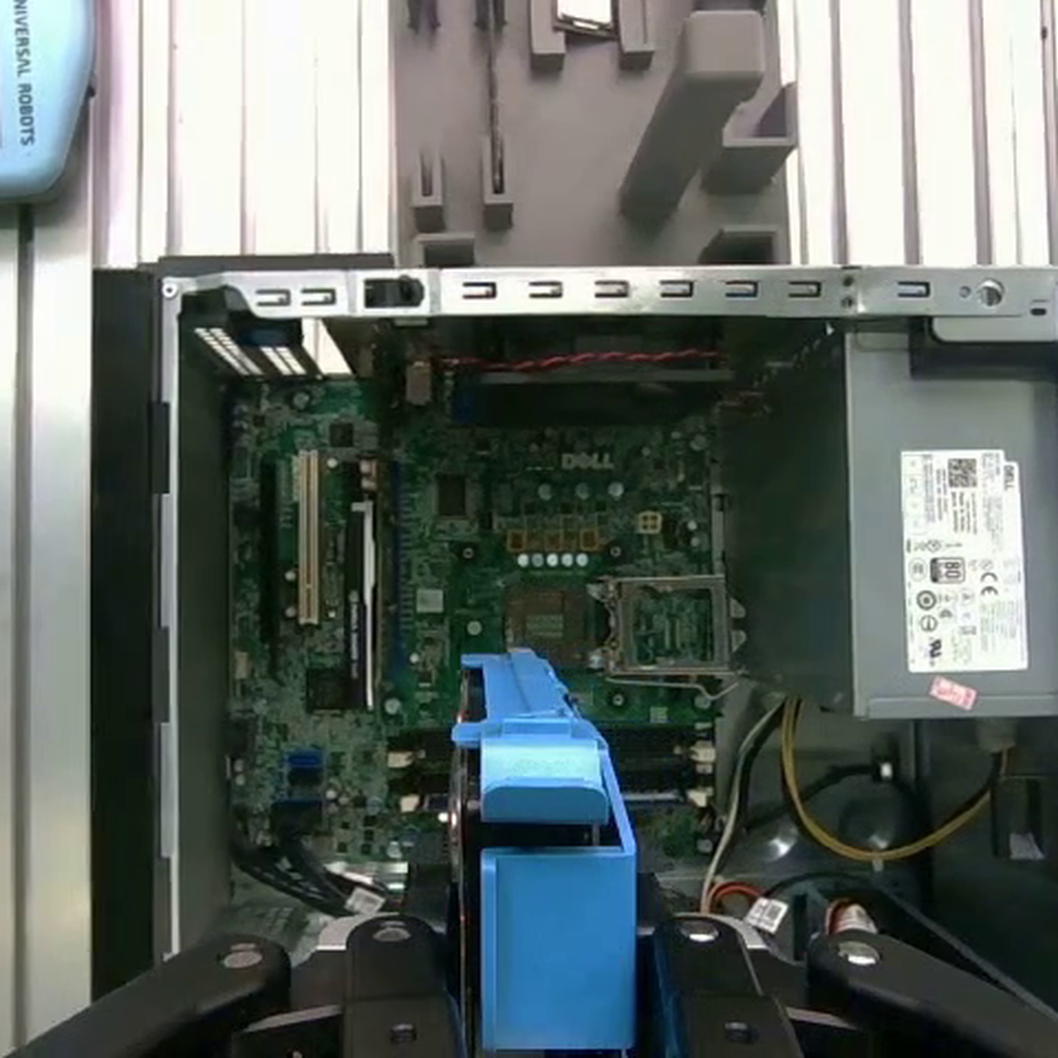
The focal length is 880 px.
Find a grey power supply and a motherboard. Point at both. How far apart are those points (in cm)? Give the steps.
Grey power supply: pixel (964, 552), depth ≈ 30.4 cm
Motherboard: pixel (499, 574), depth ≈ 44.3 cm
Difference in the image plane ≈ 15.9 cm
Depth difference = 44.3 - 30.4 = 13.9 cm
Straight-line distance = √(difference in the image plane² + depth difference²) = √(15.9² + 13.9²) = 21.1 cm
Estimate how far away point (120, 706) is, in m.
0.283
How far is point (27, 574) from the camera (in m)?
0.459
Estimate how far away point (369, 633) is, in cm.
36.9
